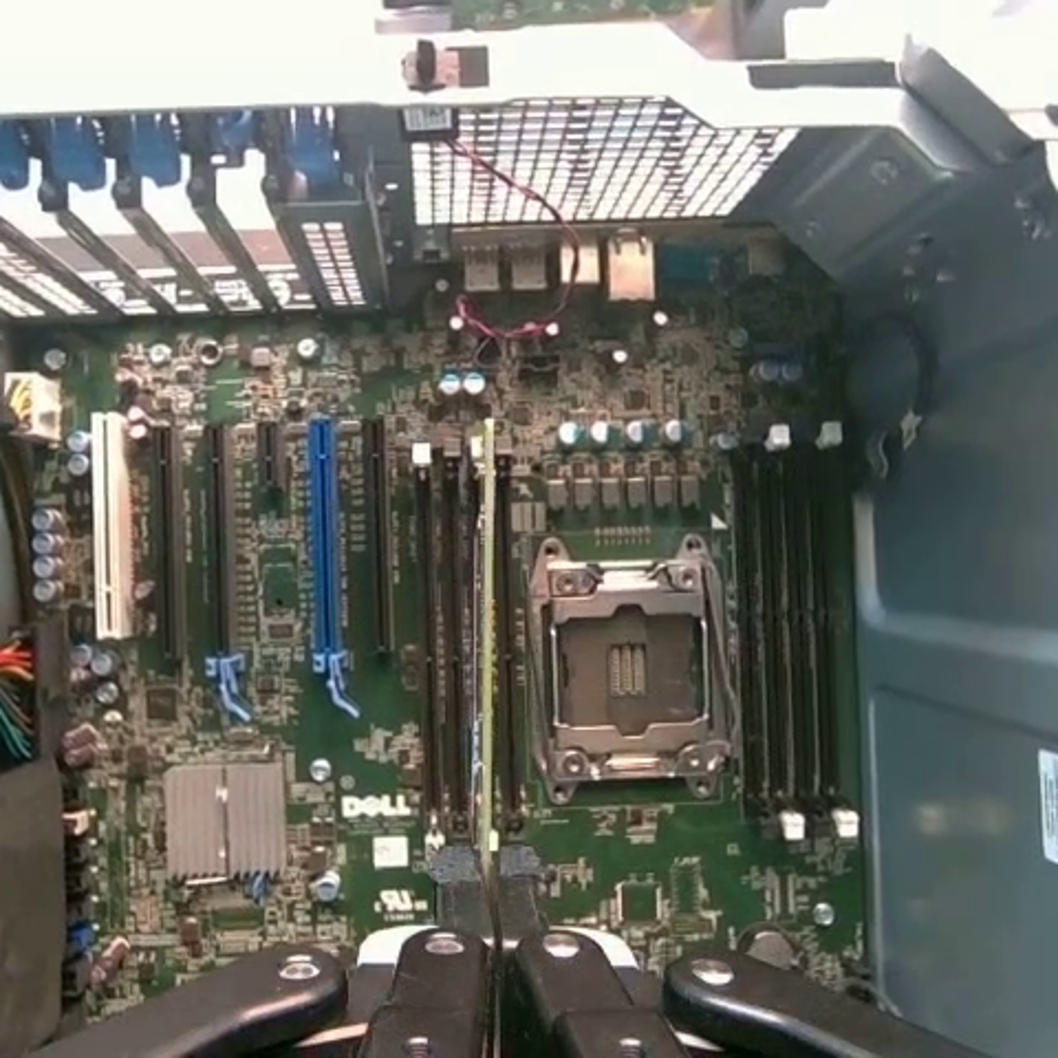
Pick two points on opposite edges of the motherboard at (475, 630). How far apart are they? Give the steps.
Physical span ≈ 30.3 cm
Edge pixels: (73, 647), (848, 616)
Span in pixels = sqrt((848 - 73)^2 + (647 - 616)^2) = 776 px
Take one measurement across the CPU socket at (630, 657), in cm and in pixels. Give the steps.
Physical span ≈ 8.4 cm
Edge pixels: (628, 563), (634, 779)
Span in pixels = sqrt((634 - 628)^2 + (779 - 563)^2) = 216 px
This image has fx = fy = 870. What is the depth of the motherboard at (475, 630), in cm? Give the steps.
Distance from the camera = focal length * physical span / span in pixels = 870 * 30.3 / 776 = 34.0 cm
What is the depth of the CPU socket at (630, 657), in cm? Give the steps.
Distance from the camera = focal length * physical span / span in pixels = 870 * 8.4 / 216 = 33.8 cm
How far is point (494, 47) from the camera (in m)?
0.195
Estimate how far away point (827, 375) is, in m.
0.344
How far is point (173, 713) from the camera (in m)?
0.339
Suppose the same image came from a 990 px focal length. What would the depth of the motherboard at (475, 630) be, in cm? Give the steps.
Distance from the camera = focal length * physical span / span in pixels = 990 * 30.3 / 776 = 38.7 cm
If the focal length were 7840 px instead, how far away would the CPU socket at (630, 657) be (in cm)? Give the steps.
Distance from the camera = focal length * physical span / span in pixels = 7840 * 8.4 / 216 = 304.9 cm
